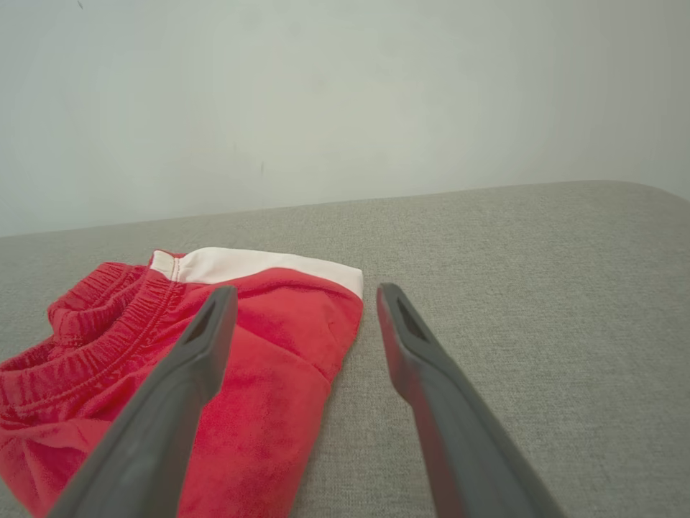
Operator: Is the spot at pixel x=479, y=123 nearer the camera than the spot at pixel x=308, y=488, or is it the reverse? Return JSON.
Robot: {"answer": "spot at pixel x=308, y=488"}
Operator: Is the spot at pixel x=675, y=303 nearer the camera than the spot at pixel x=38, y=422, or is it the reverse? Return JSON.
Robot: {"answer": "spot at pixel x=38, y=422"}
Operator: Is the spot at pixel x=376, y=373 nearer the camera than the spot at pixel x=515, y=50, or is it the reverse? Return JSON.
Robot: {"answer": "spot at pixel x=376, y=373"}
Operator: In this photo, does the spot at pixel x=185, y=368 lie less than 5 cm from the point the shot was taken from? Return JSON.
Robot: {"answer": false}
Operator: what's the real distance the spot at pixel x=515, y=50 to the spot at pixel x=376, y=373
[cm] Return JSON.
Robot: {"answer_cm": 45.6}
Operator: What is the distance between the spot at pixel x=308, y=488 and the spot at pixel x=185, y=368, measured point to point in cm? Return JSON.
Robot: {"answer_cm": 10.7}
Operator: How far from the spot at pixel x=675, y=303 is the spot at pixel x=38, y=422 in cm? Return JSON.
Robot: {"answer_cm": 35.1}
